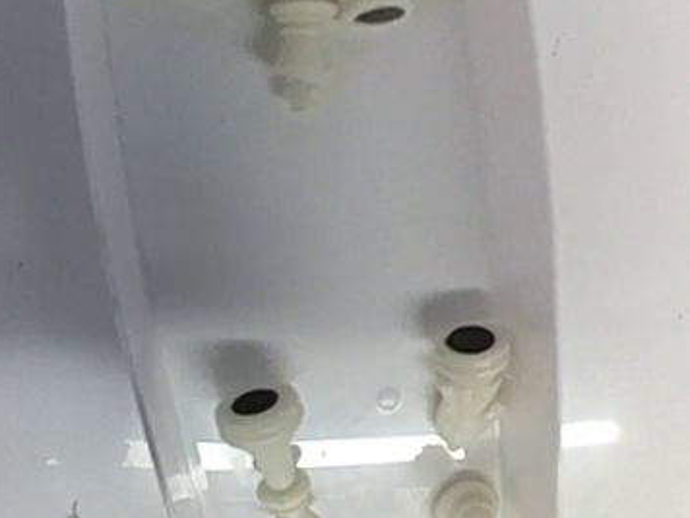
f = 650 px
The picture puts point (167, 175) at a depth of 13.3 centimeters.
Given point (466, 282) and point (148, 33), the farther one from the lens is point (466, 282).
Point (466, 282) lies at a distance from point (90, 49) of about 9.8 centimeters.
